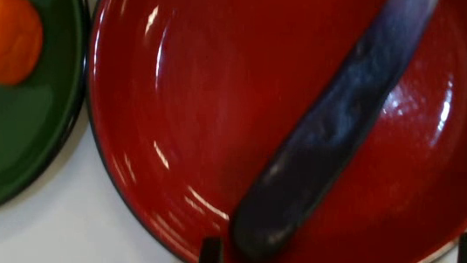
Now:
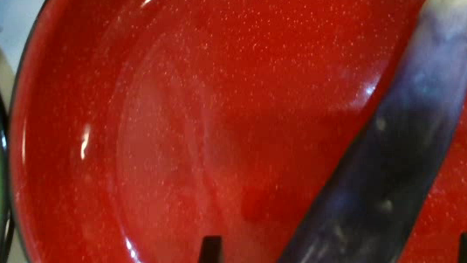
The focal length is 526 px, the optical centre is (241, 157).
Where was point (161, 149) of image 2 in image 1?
[196, 61]
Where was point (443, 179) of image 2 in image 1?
[403, 104]
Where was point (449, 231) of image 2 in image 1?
[402, 143]
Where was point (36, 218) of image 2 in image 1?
[102, 92]
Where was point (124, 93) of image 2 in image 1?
[175, 15]
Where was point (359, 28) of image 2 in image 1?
out of view
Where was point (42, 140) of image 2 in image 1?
[113, 37]
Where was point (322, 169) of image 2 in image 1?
[315, 88]
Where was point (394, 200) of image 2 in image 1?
[362, 104]
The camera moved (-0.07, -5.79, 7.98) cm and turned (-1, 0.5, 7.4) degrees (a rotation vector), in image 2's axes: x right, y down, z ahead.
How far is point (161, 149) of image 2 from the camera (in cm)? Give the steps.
In image 1: (196, 61)
Lens distortion: small
With the camera's turn undone = (196, 61) rotated by (1, -0.5, -7.4) degrees = (179, 58)
Parallax in y = 58 - 149 = -91 px
Pixels from centre = 58 - 157 = -99 px
Depth = (focal length · move down - pixels from centre · move ahead) / parallax = (526 · (-5.79) - (-99) · 7.98) / (-91) = (-3045.54 - (-790.02)) / (-91) = -2255.52 / (-91) = 24.8 cm
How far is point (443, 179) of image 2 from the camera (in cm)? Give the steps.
In image 1: (403, 104)
Lens distortion: small
With the camera's turn undone = (403, 104) rotated by (1, -0.5, -7.4) degrees = (390, 75)
Parallax in y = 75 - 179 = -104 px
Pixels from centre = 75 - 157 = -82 px
Depth = (focal length · move down - pixels from centre · move ahead) / parallax = (526 · (-5.79) - (-82) · 7.98) / (-104) = (-3045.54 - (-654.36)) / (-104) = -2391.18 / (-104) = 23.0 cm
